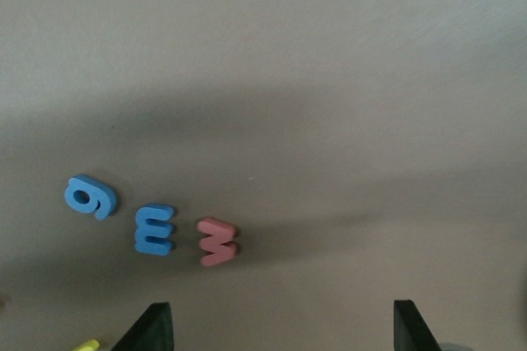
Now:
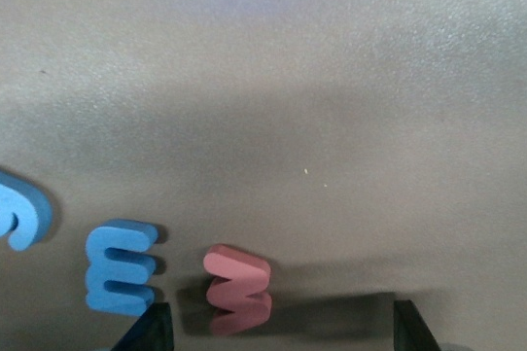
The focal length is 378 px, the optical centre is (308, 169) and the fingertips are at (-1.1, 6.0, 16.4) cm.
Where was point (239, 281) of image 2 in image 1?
[216, 236]
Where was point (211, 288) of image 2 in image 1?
[201, 240]
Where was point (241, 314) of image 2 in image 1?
[218, 254]
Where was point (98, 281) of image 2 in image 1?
[142, 236]
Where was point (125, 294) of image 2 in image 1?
[156, 243]
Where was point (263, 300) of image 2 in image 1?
[230, 246]
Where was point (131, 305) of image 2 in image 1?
[160, 249]
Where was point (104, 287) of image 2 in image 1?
[145, 239]
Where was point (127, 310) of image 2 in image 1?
[157, 252]
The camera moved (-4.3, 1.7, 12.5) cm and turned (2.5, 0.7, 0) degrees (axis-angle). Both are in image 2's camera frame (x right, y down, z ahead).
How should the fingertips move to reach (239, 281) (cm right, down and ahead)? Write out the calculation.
Match in image 1: (216, 236)
Lens distortion: small
With the camera's turn undone = (216, 236) rotated by (-2.5, -0.7, 0) degrees = (210, 253)
Parallax in x = 210 - 239 = -29 px
Pixels from centre = 210 - 308 = -98 px
Depth = (focal length * move right - pixels from centre * move ahead) / parallax = (378 * (-4.3) - (-98) * 12.5) / (-29) = (-1625.4 - (-1225)) / (-29) = -400.4 / (-29) = 13.8 cm
Right of the camera = (x - centre x) * depth / focal length = (239 - 308) * 13.8 / 378 = -2.5 cm
Down from the camera = (y - centre y) * depth / focal length = (281 - 169) * 13.8 / 378 = 4.1 cm
From the fingertips = (right, down, depth) - fingertips = (-2.5, 4.1, 13.8) - (-1.1, 6.0, 16.4) = (-1.4, -1.9, -2.6) cm
Between the fingers? no
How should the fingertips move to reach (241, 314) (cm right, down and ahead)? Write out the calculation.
Match in image 1: (218, 254)
Lens distortion: small
With the camera's turn undone = (218, 254) rotated by (-2.5, -0.7, 0) degrees = (212, 272)
Parallax in y = 272 - 314 = -42 px
Pixels from centre = 272 - 169 = 103 px
Depth = (focal length * move down - pixels from centre * move ahead) / parallax = (378 * 1.7 - 103 * 12.5) / (-42) = (642.6 - 1287.5) / (-42) = -644.9 / (-42) = 15.4 cm
Right of the camera = (x - centre x) * depth / focal length = (241 - 308) * 15.4 / 378 = -2.7 cm
Down from the camera = (y - centre y) * depth / focal length = (314 - 169) * 15.4 / 378 = 5.9 cm
From the fingertips = (right, down, depth) - fingertips = (-2.7, 5.9, 15.4) - (-1.1, 6.0, 16.4) = (-1.6, -0.1, -1.0) cm
Between the fingers? yes
